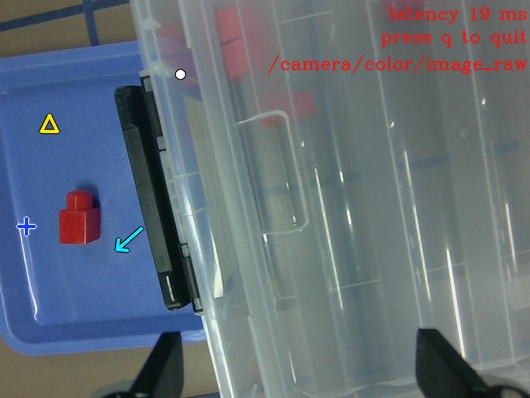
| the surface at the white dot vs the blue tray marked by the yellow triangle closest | The surface at the white dot. |
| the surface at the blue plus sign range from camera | 45 cm. |
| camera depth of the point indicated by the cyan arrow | 45 cm. |
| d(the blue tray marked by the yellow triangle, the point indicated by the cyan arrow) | 16 cm. |
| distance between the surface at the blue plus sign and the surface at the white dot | 30 cm. |
